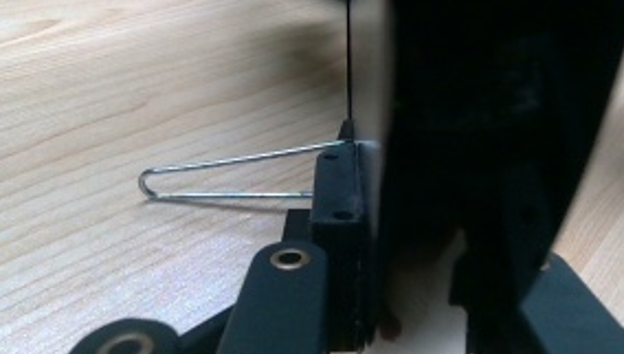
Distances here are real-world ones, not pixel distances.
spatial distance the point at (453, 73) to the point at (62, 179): 16.1 cm
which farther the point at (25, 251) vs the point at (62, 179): The point at (62, 179)
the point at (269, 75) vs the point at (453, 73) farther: The point at (269, 75)
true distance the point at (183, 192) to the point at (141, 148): 3.0 cm
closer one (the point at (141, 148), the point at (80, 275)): The point at (80, 275)
